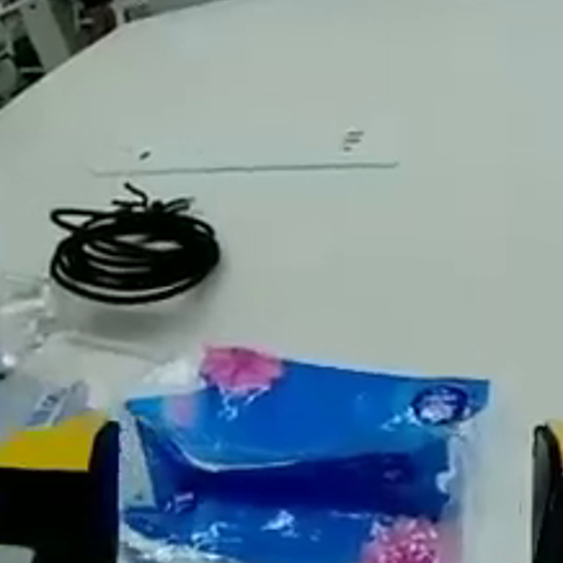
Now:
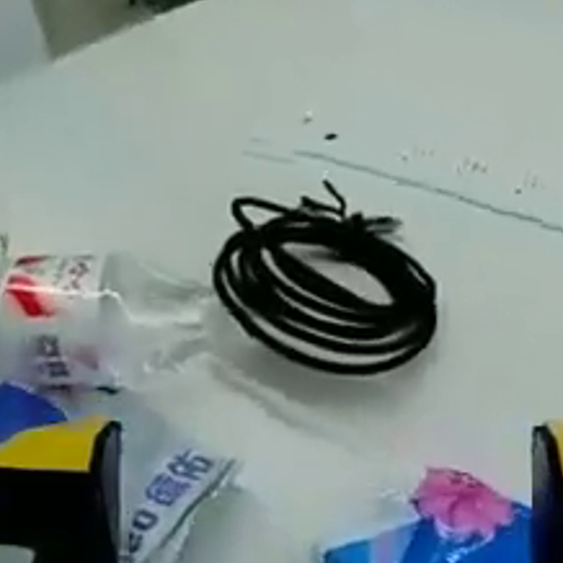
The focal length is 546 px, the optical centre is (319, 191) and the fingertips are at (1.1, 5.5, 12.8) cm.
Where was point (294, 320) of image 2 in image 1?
[107, 277]
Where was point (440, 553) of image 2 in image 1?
[226, 407]
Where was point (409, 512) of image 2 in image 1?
[199, 382]
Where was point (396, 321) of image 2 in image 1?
[186, 262]
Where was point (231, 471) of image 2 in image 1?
[78, 392]
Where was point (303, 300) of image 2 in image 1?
[112, 263]
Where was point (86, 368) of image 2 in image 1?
out of view
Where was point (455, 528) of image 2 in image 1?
[236, 386]
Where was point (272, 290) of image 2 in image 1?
[90, 264]
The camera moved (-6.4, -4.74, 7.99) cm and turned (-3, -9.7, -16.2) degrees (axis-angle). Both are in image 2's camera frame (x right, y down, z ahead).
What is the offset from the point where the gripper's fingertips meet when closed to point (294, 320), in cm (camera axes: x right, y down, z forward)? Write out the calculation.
Same point in image 1: (107, 277)
Lens distortion: significant, but it mostly cancels in the depth
Corrected for the turn = (107, 277) rotated by (3, 9.7, 16.2) degrees = (197, 198)
Disparity in y = 198 - 320 = -122 px
Pixels from centre = 198 - 191 = 7 px
Depth = (focal length * move down - pixels from centre * move ahead) / disparity = (546 * (-4.74) - 7 * 7.99) / (-122) = (-2588.04 - 55.93) / (-122) = -2643.97 / (-122) = 21.7 cm
Right of the camera = (x - centre x) * depth / focal length = (294 - 319) * 21.7 / 546 = -1.0 cm
Down from the camera = (y - centre y) * depth / focal length = (320 - 191) * 21.7 / 546 = 5.1 cm
Offset = (right, down, depth) - fingertips = (-1.0, 5.1, 21.7) - (1.1, 5.5, 12.8) = (-2.1, -0.4, 8.9) cm
Between the fingers? no
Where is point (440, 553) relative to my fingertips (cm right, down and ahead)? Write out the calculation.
Same point in image 1: (226, 407)
Lens distortion: too large to triangulate
Estimated depth ≈ 15.0 cm
Right of the camera ≈ 4.0 cm
Down from the camera ≈ 12.1 cm
Offset = (right, down, depth) - fingertips = (4.0, 12.1, 15.0) - (1.1, 5.5, 12.8) = (2.9, 6.6, 2.2) cm
Between the fingers? no
